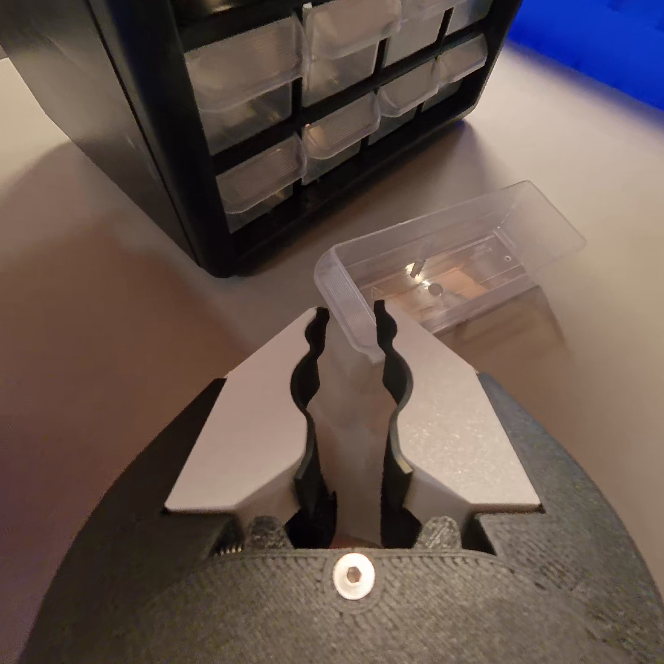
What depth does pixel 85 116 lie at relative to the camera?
0.169 meters

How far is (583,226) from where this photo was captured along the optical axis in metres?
0.252

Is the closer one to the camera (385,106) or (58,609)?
(58,609)

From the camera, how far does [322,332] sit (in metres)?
0.129

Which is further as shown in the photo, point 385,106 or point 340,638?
point 385,106

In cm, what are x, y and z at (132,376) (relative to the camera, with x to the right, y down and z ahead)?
(-9.7, 2.3, 17.6)

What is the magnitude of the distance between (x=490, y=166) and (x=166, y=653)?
326 millimetres

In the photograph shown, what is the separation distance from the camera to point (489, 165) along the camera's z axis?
27.4 centimetres

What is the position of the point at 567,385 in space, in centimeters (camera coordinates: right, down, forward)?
(13.9, 3.2, 19.1)

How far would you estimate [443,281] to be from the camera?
0.210 metres

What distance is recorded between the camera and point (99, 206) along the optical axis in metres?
0.222

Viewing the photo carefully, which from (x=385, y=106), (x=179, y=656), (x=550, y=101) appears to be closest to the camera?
(x=179, y=656)

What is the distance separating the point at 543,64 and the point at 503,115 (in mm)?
118

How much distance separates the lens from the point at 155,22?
0.098 m

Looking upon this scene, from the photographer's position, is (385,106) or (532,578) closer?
(532,578)

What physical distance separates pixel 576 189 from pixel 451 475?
0.306m

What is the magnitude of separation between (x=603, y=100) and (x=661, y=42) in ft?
0.172

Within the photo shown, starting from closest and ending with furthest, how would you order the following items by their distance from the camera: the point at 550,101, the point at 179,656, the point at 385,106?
the point at 179,656 → the point at 385,106 → the point at 550,101

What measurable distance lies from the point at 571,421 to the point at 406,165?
0.689 ft

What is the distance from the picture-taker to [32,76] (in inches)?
7.61

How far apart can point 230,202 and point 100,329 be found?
0.316 feet

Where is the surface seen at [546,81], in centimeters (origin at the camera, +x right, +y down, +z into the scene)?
(21.7, -25.0, 34.1)

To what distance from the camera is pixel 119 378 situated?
0.175 meters
